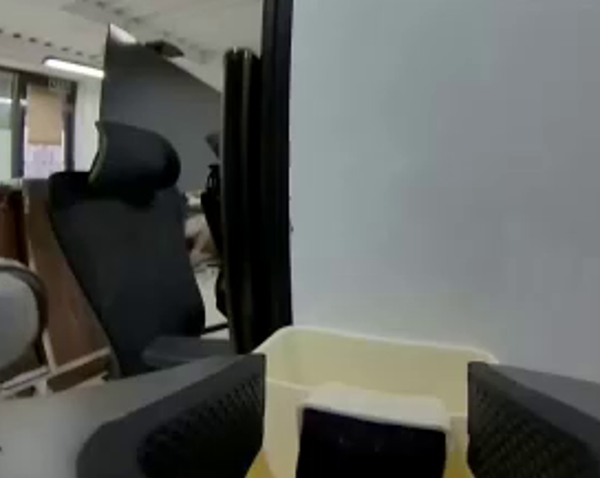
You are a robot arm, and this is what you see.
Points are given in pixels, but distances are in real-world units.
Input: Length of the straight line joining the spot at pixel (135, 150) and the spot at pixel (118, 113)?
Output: 68.8 centimeters
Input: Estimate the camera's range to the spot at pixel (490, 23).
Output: 12.3 centimeters
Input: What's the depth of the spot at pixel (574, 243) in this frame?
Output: 12.6 centimeters
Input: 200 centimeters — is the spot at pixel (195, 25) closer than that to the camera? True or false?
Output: false
